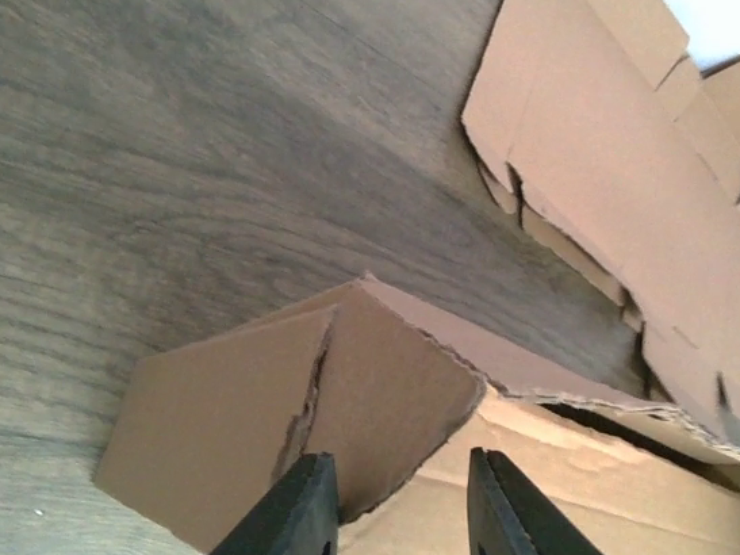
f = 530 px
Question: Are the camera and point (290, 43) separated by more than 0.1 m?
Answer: Yep.

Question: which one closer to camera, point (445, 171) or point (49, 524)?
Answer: Point (49, 524).

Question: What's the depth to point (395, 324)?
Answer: 0.108 m.

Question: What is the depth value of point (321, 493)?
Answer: 0.080 m.

